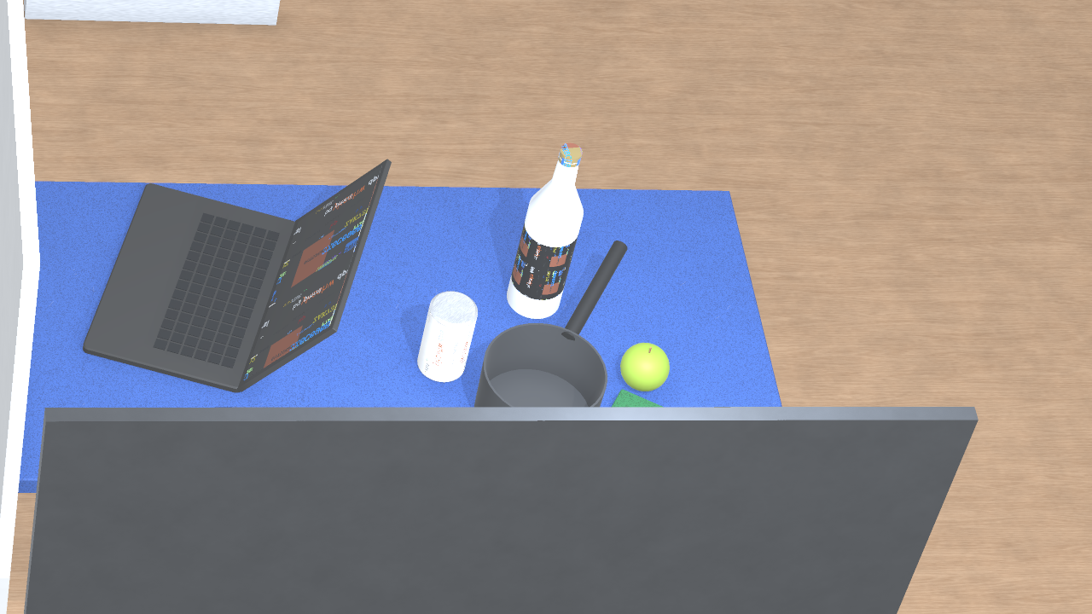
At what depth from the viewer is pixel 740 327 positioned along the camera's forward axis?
4.826 meters

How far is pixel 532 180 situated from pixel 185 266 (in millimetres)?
1375

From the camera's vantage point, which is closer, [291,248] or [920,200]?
[291,248]

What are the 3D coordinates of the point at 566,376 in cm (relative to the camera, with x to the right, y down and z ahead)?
(2.8, 9.6, 469.0)

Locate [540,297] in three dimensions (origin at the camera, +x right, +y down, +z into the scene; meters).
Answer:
(-0.008, -0.014, 4.733)

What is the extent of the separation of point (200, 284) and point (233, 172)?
120.0 centimetres

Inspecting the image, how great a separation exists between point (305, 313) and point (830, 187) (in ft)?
5.815

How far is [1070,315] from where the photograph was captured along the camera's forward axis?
599.0cm

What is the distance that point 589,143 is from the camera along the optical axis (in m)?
6.066

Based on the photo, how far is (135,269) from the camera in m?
4.681

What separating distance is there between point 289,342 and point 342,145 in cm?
146.2

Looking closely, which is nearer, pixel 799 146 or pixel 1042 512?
pixel 1042 512

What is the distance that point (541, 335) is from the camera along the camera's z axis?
4648 mm

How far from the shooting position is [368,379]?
463.9cm

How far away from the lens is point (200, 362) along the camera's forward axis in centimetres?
459.1

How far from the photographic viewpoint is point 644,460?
13.037 feet
